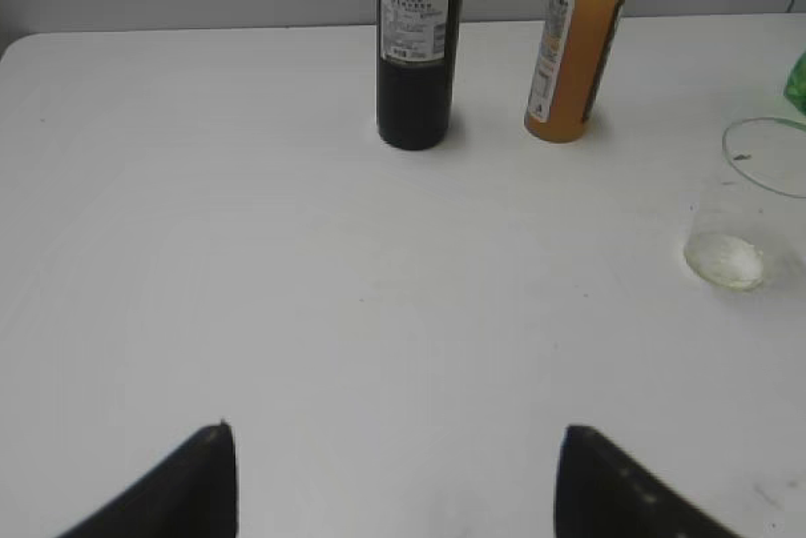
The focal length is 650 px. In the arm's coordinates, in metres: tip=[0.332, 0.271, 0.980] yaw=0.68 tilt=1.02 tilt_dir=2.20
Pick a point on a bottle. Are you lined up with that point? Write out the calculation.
Bottle: at (580, 29)
Spot straight below the gripper: below the image
Offset right in the image ≈ 0.140 m
Offset up in the image ≈ 0.380 m
Image right, in the arm's axes = (cos(yaw), sin(yaw)) = (cos(0.68), sin(0.68)) = (0.778, 0.629)
Image up, in the arm's axes = (-sin(yaw), cos(yaw)) = (-0.629, 0.778)
Move = offset right × image right + offset up × image up = 0.140 × (0.778, 0.629) + 0.380 × (-0.629, 0.778) = (-0.130, 0.384) m
Goal = tip + move = (0.332, 0.271) + (-0.130, 0.384) = (0.202, 0.655) m
Length of the move = √((-0.130)² + 0.384²) = 0.405 m
Lined up (within 0.02 m)? 0.405 ≥ 0.02, so no
